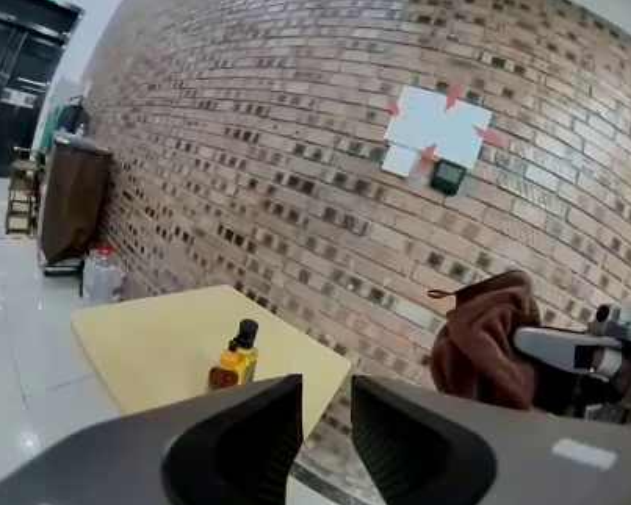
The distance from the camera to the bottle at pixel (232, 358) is 36.9 cm.
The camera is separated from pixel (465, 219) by 63.2 cm.
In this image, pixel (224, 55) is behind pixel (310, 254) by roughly 20.3 cm.
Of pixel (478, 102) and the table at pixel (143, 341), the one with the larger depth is pixel (478, 102).
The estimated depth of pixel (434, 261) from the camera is 67.0 cm.
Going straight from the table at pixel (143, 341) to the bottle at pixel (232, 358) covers 30.3 cm.
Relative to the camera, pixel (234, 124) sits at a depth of 99.1 cm.
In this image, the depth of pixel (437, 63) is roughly 64.1 cm.
